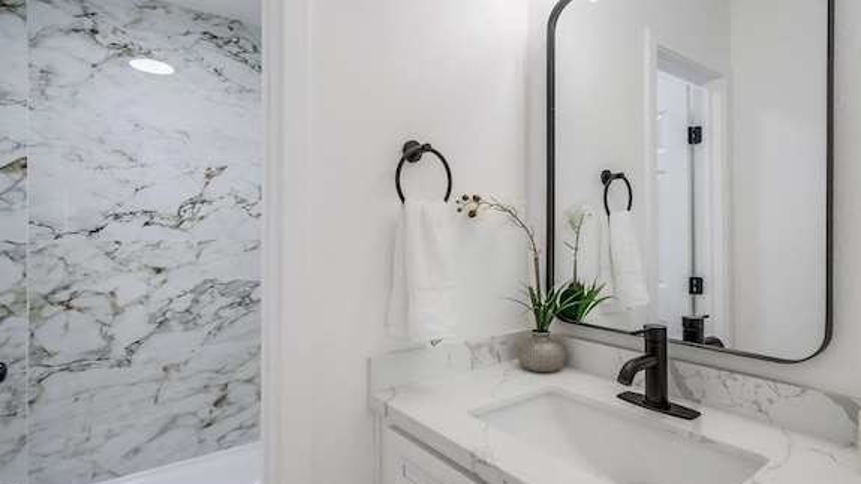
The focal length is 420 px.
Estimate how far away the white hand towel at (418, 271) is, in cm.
103.1
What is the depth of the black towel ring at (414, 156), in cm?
106.4
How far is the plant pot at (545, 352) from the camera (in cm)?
118.7
